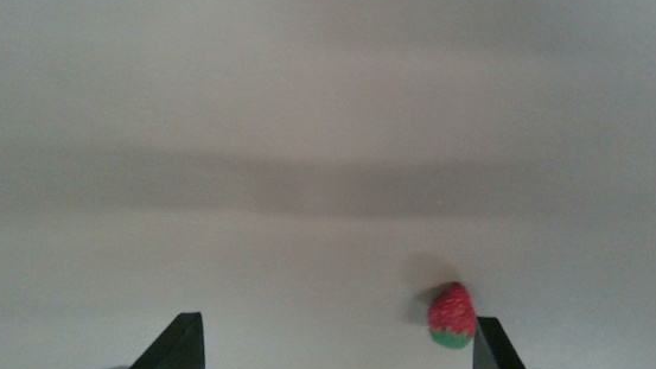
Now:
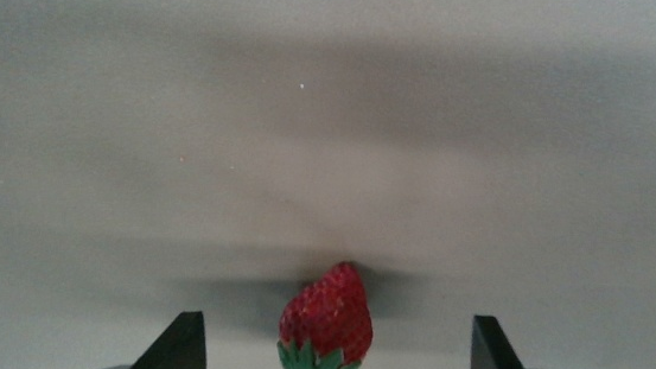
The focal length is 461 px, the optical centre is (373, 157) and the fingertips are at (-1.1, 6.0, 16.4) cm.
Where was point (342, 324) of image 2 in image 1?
[465, 319]
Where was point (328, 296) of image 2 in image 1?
[455, 305]
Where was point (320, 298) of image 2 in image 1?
[452, 307]
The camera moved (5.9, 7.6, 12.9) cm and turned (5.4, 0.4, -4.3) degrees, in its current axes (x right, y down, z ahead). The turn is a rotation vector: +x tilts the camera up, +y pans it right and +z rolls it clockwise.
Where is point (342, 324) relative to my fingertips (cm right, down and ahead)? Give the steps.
Match in image 1: (465, 319)
Lens distortion: small
Corrected for the turn = (465, 319) rotated by (-5.4, -0.4, 4.3) degrees = (451, 376)
Disparity in x = 451 - 342 = 109 px
Pixels from centre = 451 - 373 = 78 px
Depth = (focal length * move right - pixels from centre * move ahead) / disparity = (461 * 5.9 - 78 * 12.9) / 109 = (2719.9 - 1006.2) / 109 = 1713.7 / 109 = 15.7 cm
Right of the camera = (x - centre x) * depth / focal length = (342 - 373) * 15.7 / 461 = -1.1 cm
Down from the camera = (y - centre y) * depth / focal length = (324 - 157) * 15.7 / 461 = 5.7 cm
Offset = (right, down, depth) - fingertips = (-1.1, 5.7, 15.7) - (-1.1, 6.0, 16.4) = (0.0, -0.3, -0.7) cm
Would closing now pinch that exact spot? yes
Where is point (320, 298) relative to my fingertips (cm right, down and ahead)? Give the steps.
Match in image 1: (452, 307)
Lens distortion: small
Corrected for the turn = (452, 307) rotated by (-5.4, -0.4, 4.3) degrees = (438, 362)
Disparity in x = 438 - 320 = 118 px
Pixels from centre = 438 - 373 = 65 px
Depth = (focal length * move right - pixels from centre * move ahead) / disparity = (461 * 5.9 - 65 * 12.9) / 118 = (2719.9 - 838.5) / 118 = 1881.4 / 118 = 15.9 cm
Right of the camera = (x - centre x) * depth / focal length = (320 - 373) * 15.9 / 461 = -1.8 cm
Down from the camera = (y - centre y) * depth / focal length = (298 - 157) * 15.9 / 461 = 4.9 cm
Offset = (right, down, depth) - fingertips = (-1.8, 4.9, 15.9) - (-1.1, 6.0, 16.4) = (-0.7, -1.1, -0.5) cm
Would closing now pinch that exact spot? maybe
